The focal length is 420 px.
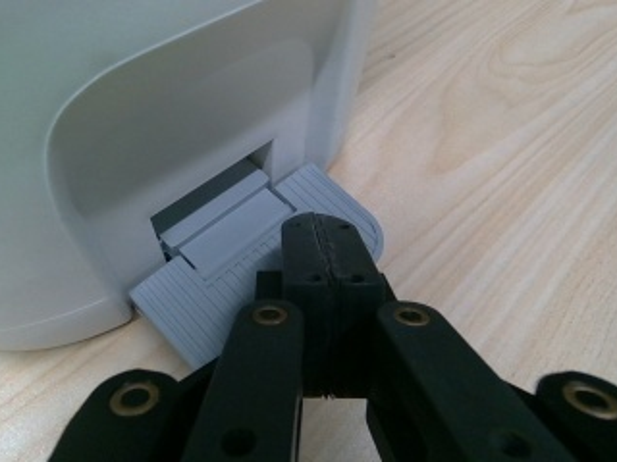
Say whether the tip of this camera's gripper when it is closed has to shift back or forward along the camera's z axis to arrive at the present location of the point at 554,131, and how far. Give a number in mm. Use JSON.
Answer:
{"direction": "forward", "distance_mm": 63}

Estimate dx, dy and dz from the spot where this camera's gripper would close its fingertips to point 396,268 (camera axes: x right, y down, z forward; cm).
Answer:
(2.5, 0.4, 1.7)

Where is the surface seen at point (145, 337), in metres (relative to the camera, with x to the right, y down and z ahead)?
(-0.045, 0.029, 0.112)

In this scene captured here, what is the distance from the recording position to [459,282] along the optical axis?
0.130 m

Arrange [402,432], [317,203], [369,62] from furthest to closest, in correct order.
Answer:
[369,62] → [317,203] → [402,432]

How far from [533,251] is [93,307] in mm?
131

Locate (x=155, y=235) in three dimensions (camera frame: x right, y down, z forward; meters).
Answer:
(-0.038, 0.001, 0.101)

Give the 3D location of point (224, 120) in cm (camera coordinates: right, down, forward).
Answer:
(-1.8, -2.3, 8.7)

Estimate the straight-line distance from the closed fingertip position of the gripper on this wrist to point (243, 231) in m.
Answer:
0.022

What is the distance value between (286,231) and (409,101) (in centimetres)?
11.4

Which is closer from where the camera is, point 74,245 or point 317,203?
point 74,245

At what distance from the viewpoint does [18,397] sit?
0.100 meters

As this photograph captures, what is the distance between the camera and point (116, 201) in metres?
0.079

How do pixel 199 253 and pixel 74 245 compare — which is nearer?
pixel 74 245

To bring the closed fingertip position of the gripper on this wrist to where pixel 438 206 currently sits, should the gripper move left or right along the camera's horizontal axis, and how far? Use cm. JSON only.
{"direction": "right", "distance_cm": 4.3}

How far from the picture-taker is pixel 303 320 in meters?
0.078

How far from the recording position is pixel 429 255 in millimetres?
135

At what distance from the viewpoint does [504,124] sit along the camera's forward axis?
177 mm

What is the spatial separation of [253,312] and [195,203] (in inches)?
2.17

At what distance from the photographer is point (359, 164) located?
0.157 meters

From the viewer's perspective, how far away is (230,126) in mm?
90

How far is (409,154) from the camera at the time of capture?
6.39 inches

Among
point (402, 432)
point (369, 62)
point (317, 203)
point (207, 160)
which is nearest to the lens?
point (402, 432)

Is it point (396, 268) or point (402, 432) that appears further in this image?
point (396, 268)

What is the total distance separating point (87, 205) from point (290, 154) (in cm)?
6.4

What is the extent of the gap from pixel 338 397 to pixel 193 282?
4.8cm

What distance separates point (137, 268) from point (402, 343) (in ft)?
0.226
